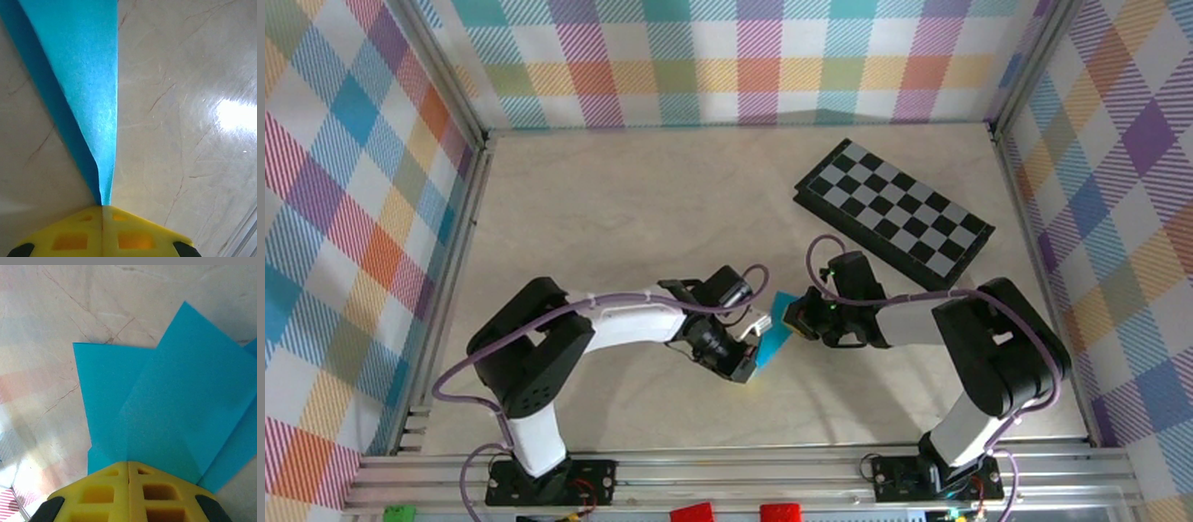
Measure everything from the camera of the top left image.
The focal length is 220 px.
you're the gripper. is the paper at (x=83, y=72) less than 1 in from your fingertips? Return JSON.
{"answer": false}

